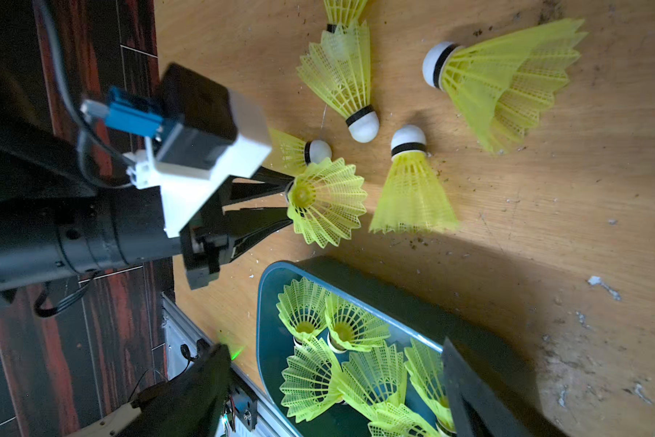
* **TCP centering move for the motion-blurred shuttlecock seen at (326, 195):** Left by 0.1 inches, up by 0.5 inches
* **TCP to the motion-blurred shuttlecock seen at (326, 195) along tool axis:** 5.1 inches
